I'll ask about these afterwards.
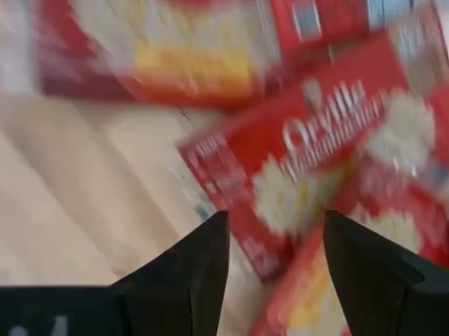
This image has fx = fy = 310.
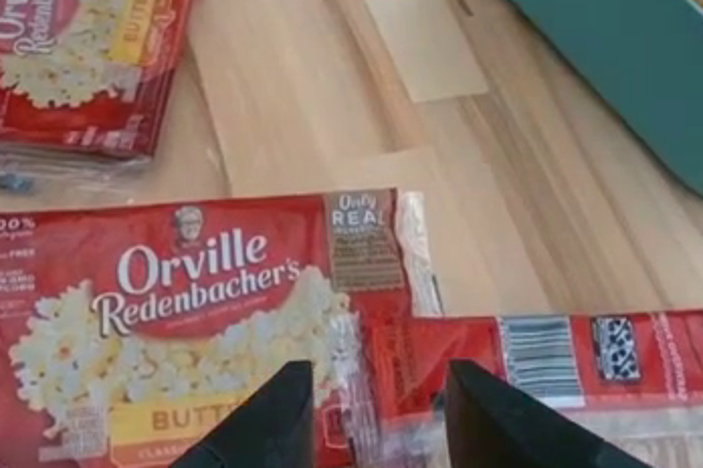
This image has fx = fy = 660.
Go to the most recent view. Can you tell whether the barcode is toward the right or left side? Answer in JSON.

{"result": "right"}

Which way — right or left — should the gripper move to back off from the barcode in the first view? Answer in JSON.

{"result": "left"}

